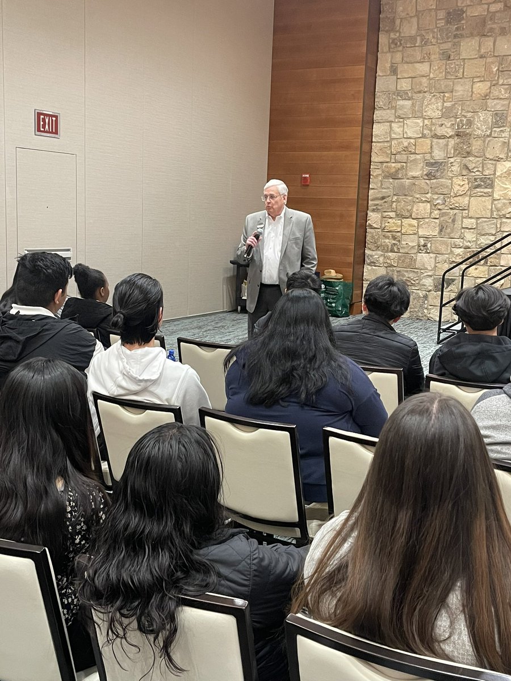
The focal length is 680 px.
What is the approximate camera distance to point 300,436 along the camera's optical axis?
2.47m

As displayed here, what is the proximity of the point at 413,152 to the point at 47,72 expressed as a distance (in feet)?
16.6

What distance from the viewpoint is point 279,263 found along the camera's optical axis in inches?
235

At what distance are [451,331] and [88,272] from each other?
17.0ft

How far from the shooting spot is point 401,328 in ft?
29.2

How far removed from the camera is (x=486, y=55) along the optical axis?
8.82 m

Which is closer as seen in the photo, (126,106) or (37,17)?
(37,17)

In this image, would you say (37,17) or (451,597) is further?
(37,17)

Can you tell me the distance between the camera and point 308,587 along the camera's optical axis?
1.27 m

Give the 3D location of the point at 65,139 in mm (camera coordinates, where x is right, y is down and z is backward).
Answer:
(-1915, -2029, -6871)

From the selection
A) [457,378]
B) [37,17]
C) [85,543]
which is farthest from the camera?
[37,17]

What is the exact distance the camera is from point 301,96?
984 centimetres

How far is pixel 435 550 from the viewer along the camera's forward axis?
3.75 feet

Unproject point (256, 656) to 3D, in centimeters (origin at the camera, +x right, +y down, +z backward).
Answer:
(0, 68, -147)

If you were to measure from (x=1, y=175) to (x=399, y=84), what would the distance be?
5.72m

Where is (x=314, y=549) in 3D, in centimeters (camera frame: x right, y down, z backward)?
(12, 43, -139)

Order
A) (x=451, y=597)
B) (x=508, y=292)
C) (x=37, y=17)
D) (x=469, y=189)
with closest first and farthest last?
(x=451, y=597)
(x=37, y=17)
(x=508, y=292)
(x=469, y=189)

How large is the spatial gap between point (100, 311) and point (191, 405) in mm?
1714

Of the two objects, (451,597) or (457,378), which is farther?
(457,378)

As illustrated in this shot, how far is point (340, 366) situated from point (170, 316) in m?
6.40

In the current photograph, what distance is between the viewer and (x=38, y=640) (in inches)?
56.2

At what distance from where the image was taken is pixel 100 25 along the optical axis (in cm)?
709

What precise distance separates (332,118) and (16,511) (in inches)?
352
